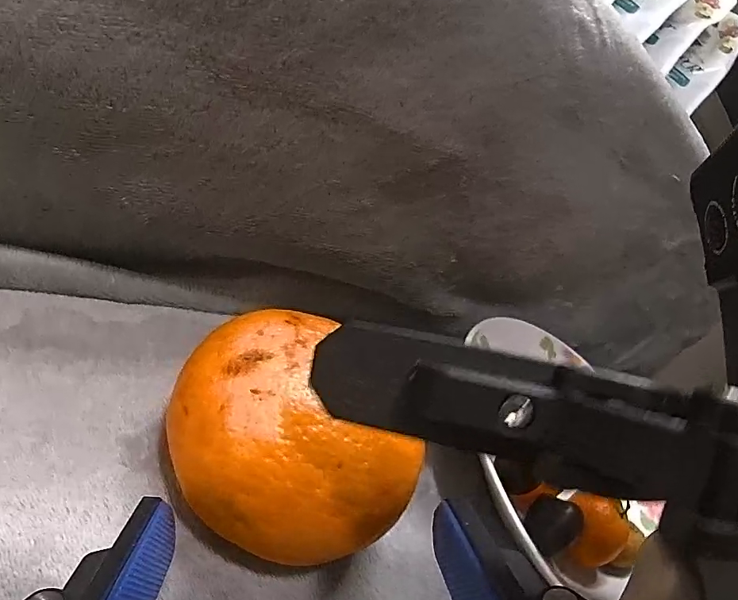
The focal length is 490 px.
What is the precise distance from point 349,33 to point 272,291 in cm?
11.3

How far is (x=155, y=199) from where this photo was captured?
0.476ft

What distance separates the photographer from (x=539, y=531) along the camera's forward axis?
0.177m

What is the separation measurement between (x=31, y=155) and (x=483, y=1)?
0.144m

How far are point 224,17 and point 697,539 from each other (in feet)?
0.608

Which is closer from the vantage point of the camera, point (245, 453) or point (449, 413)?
point (449, 413)

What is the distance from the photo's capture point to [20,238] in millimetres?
141

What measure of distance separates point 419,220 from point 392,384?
11.0 centimetres

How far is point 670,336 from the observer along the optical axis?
15.40 inches

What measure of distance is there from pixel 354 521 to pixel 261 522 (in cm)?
2.2

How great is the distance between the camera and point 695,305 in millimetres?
368

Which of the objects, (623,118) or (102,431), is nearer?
(102,431)

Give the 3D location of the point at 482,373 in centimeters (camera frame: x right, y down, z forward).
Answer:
(2.0, 1.2, 8.1)

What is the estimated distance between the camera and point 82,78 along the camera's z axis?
107mm

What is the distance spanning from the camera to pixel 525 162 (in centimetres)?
18.3

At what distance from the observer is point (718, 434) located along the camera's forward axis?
0.046 m

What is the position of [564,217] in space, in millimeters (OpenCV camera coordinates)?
(94, -42, 221)

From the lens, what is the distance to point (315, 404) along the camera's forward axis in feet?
0.353

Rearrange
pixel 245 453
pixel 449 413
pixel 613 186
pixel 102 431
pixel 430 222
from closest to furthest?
pixel 449 413 → pixel 245 453 → pixel 102 431 → pixel 430 222 → pixel 613 186

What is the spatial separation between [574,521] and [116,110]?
0.220 meters

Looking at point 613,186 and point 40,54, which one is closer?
point 40,54

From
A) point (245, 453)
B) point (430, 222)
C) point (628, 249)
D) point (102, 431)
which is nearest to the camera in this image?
point (245, 453)

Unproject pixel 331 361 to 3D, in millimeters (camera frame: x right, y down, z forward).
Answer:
(-7, 12, 92)
